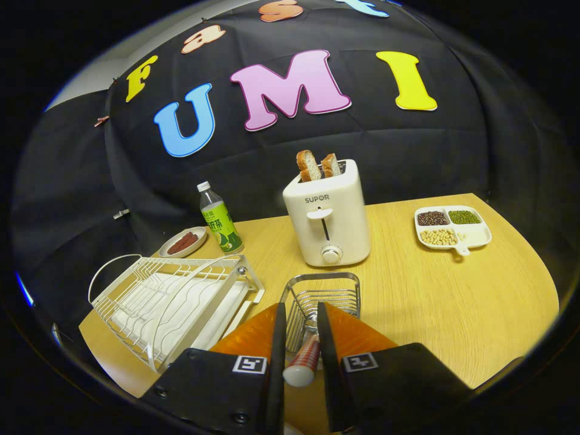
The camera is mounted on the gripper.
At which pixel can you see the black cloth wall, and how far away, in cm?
453,157, 47.0 cm
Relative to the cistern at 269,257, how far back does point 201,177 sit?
The camera can't see the cistern from here.
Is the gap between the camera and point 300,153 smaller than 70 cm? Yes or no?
yes
